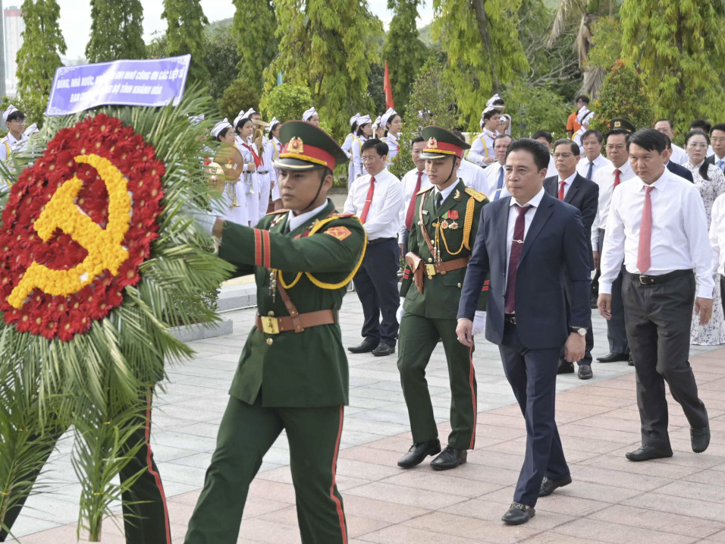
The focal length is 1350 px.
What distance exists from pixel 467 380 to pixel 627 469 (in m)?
1.03

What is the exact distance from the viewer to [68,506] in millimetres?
6938

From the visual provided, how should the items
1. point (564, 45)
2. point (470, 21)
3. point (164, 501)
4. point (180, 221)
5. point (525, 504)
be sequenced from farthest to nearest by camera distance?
point (564, 45) → point (470, 21) → point (525, 504) → point (164, 501) → point (180, 221)

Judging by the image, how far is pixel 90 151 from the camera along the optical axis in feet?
15.9

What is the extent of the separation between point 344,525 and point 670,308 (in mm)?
3167

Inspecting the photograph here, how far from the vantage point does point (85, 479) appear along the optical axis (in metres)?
4.75

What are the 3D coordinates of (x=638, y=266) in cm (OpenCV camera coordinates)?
(160, -3, 777)

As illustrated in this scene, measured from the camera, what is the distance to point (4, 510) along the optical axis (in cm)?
500

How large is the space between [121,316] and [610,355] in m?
7.18

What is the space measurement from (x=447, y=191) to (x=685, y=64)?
20.0 metres

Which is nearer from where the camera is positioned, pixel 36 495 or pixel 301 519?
pixel 301 519

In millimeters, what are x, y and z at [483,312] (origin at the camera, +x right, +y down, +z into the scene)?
(880, 297, 9769)

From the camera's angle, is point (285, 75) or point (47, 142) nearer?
point (47, 142)

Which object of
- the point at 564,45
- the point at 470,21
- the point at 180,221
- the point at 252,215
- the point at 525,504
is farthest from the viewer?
the point at 564,45

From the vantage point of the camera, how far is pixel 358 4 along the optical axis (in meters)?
38.7

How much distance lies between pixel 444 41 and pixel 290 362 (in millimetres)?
30196

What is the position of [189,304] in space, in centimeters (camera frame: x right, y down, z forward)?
(-59, 11, 461)

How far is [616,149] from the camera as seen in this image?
1038 centimetres

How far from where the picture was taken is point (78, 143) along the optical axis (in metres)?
4.90

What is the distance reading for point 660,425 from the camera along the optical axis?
7.78m

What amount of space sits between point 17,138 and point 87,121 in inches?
416

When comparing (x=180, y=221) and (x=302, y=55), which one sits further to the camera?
(x=302, y=55)

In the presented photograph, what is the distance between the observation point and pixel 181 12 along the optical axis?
5376cm
